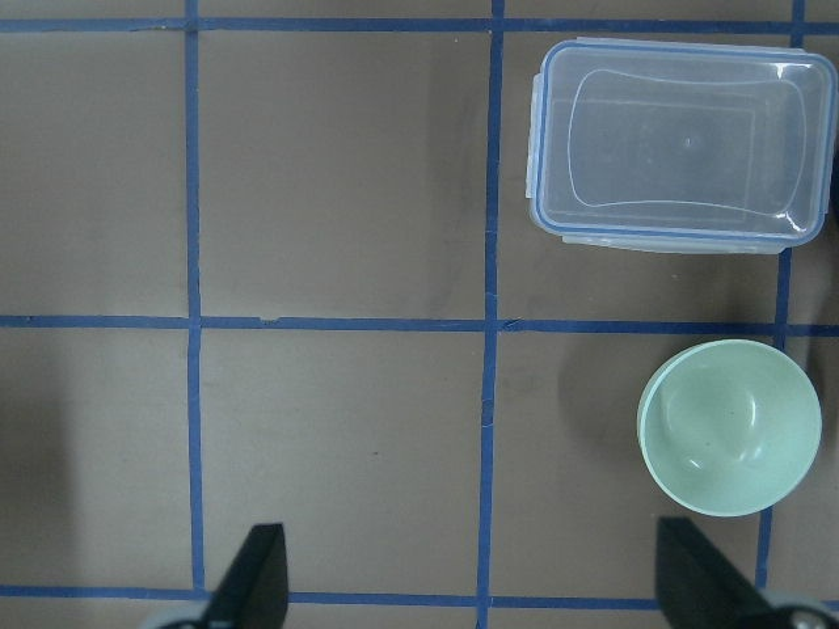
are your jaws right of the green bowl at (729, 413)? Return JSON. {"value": false}
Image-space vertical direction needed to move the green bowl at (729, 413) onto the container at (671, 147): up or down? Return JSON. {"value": "up"}
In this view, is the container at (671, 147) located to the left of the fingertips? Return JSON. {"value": false}
